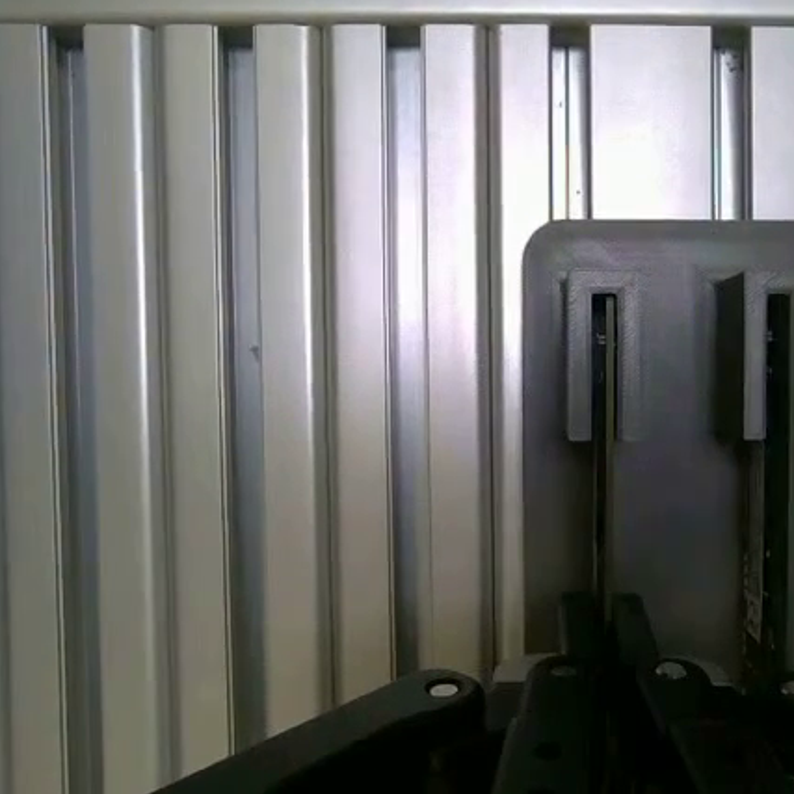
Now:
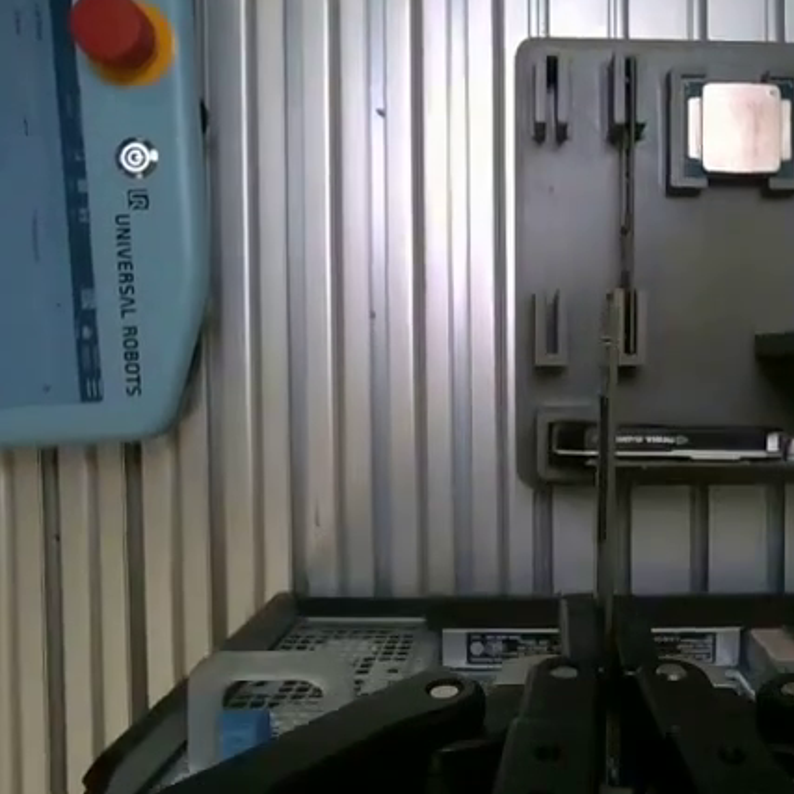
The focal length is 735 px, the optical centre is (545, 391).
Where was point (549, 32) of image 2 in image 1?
[592, 200]
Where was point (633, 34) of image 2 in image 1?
[763, 207]
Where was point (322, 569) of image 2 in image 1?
out of view
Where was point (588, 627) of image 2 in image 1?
on the gripper
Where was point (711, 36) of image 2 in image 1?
out of view
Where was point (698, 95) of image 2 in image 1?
out of view
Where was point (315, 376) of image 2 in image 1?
out of view
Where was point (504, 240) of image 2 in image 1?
[501, 621]
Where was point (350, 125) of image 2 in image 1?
[190, 393]
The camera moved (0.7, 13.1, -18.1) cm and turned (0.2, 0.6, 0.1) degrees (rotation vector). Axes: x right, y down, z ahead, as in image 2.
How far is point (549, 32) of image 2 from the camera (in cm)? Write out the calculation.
In image 1: (592, 200)
Lens distortion: small
Corrected for the turn = (592, 200) rotated by (-0.2, -0.6, -0.1) degrees = (584, 203)
Disparity in y = 203 - 32 = 171 px
Pixels from centre = 203 - 391 = -188 px
Depth = (focal length * move down - pixels from centre * move ahead) / disparity = (735 * 13.1 - (-188) * (-18.1)) / 171 = (9628.5 - 3402.8) / 171 = 6225.7 / 171 = 36.4 cm
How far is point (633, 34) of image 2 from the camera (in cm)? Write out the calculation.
In image 1: (763, 207)
Lens distortion: small
Corrected for the turn = (763, 207) rotated by (-0.2, -0.6, -0.1) degrees = (754, 210)
Disparity in y = 210 - 34 = 176 px
Pixels from centre = 210 - 391 = -181 px
Depth = (focal length * move down - pixels from centre * move ahead) / disparity = (735 * 13.1 - (-181) * (-18.1)) / 176 = (9628.5 - 3276.1) / 176 = 6352.4 / 176 = 36.1 cm
